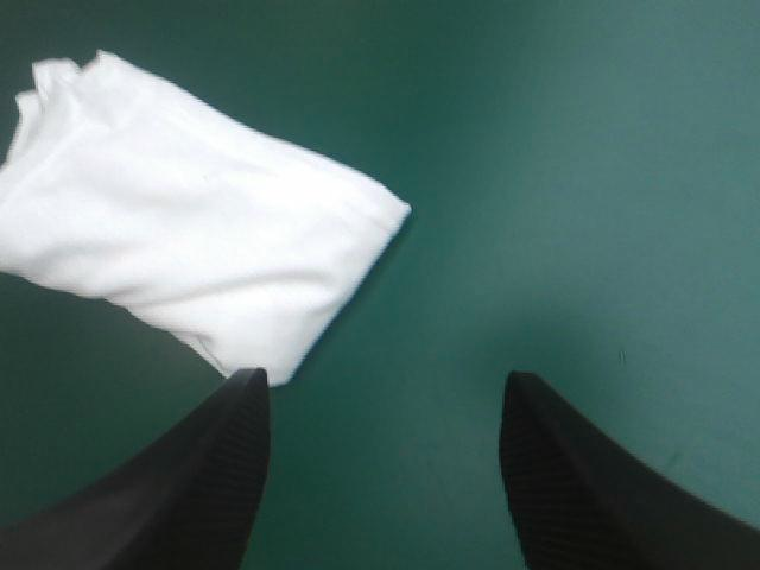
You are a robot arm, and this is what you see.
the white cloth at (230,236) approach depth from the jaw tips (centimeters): 20
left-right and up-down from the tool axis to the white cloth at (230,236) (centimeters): left 8; down 3
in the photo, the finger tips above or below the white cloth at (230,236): below
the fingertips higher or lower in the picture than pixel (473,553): higher
